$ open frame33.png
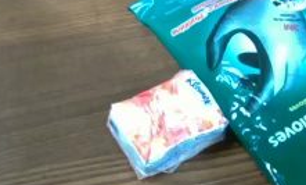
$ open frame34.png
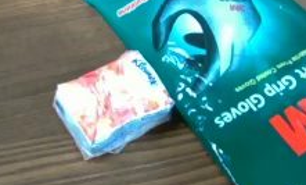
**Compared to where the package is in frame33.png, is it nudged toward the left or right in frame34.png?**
Left

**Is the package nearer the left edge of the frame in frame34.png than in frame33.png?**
Yes

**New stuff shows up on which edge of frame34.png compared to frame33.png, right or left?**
Right

